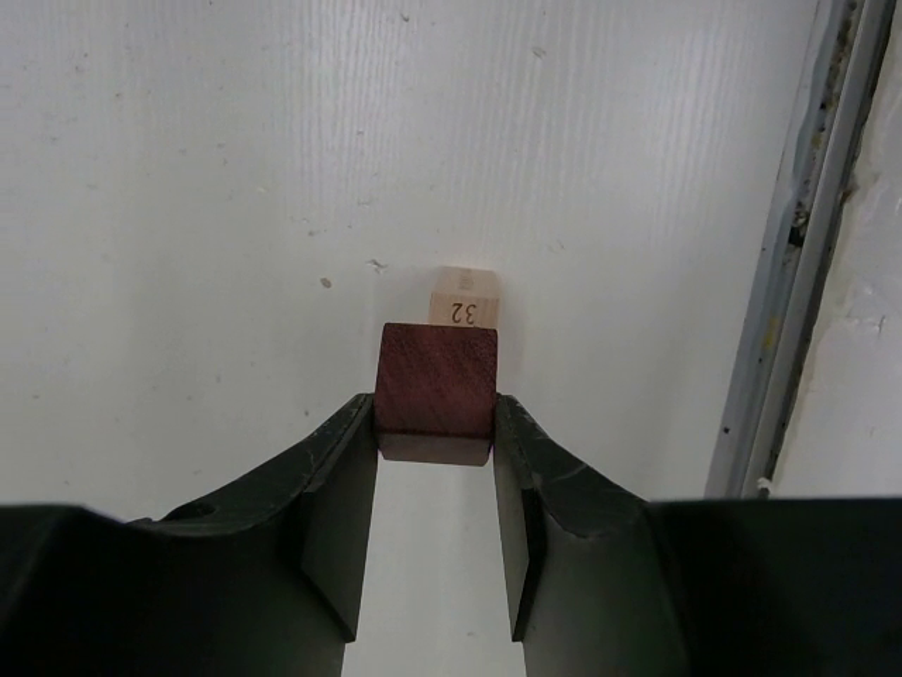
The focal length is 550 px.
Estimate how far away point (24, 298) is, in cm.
27.7
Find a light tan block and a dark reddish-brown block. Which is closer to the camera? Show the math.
Light tan block: at (465, 299), depth ≈ 19.6 cm
Dark reddish-brown block: at (433, 405), depth ≈ 13.3 cm
Compare the depths: 13.3 < 19.6
Closer to the camera: dark reddish-brown block
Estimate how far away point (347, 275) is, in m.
0.27
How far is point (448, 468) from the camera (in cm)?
29.5
